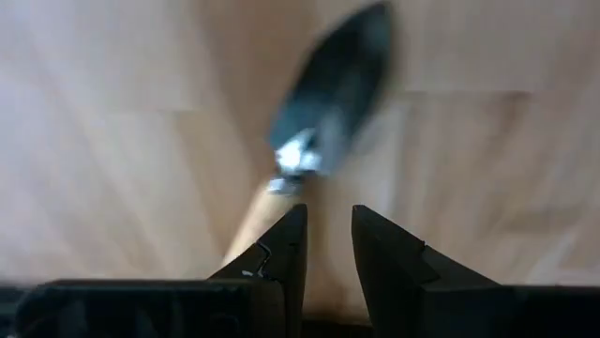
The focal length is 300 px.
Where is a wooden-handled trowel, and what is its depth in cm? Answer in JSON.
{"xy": [328, 103], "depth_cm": 12.0}
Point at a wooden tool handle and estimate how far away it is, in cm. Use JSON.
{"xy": [272, 203], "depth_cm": 15.0}
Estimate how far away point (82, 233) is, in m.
0.20
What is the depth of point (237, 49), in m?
0.12
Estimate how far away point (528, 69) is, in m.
0.10
